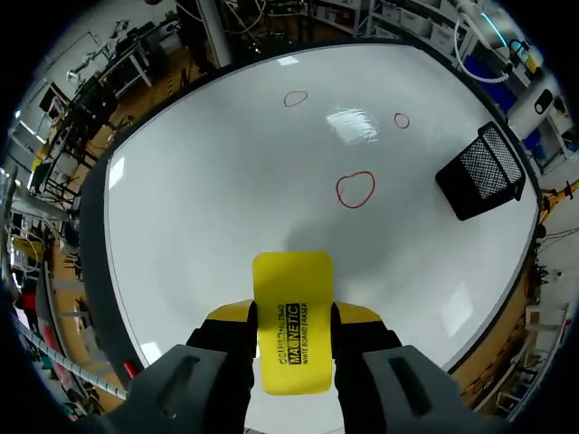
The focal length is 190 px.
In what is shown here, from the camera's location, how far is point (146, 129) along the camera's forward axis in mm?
252

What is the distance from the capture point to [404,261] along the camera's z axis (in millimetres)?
170

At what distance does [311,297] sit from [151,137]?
0.35m

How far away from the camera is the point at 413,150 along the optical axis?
20.2cm

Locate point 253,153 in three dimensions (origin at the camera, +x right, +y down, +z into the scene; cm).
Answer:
(-4.8, -8.0, 21.2)

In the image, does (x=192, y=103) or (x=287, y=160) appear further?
(x=192, y=103)

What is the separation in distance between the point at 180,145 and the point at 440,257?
37.0cm

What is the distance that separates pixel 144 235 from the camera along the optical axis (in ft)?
0.64

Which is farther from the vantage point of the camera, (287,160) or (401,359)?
(287,160)

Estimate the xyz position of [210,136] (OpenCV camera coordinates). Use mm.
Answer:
(-115, -115, 225)

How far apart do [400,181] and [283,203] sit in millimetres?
136

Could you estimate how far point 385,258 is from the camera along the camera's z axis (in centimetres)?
17.3

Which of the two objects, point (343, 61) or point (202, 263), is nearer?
point (202, 263)

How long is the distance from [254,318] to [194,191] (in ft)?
0.57

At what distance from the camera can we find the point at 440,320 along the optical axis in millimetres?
148

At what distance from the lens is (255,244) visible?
7.26 inches

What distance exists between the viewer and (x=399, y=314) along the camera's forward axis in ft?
0.51

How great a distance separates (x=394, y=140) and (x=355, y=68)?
185 millimetres

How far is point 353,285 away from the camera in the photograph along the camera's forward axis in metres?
0.17

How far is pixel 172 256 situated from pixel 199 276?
0.04 metres

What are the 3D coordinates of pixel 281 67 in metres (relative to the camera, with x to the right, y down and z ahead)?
(-0.022, -0.278, 0.262)

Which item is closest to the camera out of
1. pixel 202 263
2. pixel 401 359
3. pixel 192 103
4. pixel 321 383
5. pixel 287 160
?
pixel 401 359

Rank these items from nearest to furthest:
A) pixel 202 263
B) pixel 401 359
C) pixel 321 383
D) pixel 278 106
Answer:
pixel 401 359 < pixel 321 383 < pixel 202 263 < pixel 278 106
